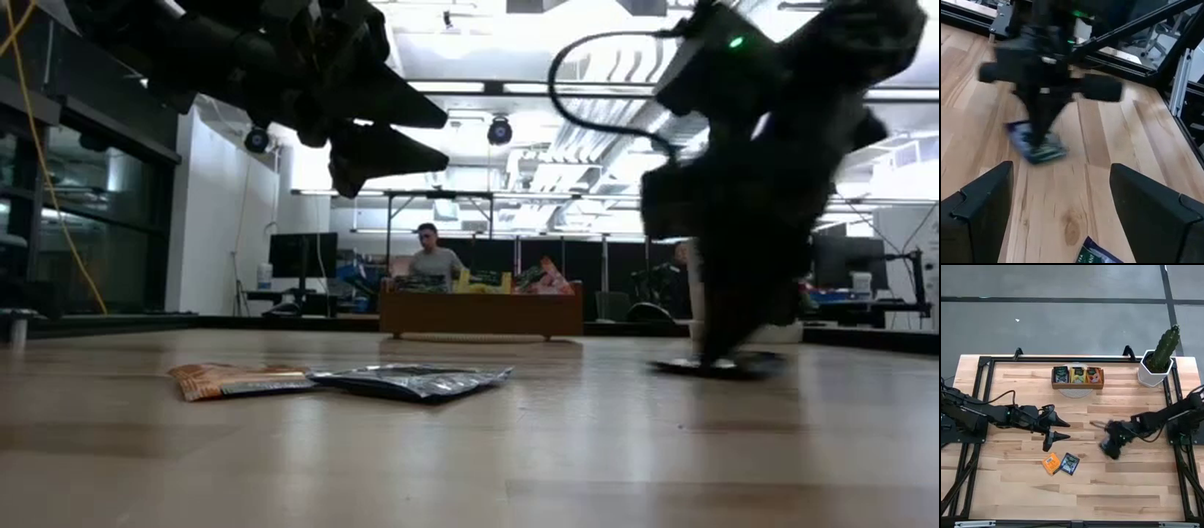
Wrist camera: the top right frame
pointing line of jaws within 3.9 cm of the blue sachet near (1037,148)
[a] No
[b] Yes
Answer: a
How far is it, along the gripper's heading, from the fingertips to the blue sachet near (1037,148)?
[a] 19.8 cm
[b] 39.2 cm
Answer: a
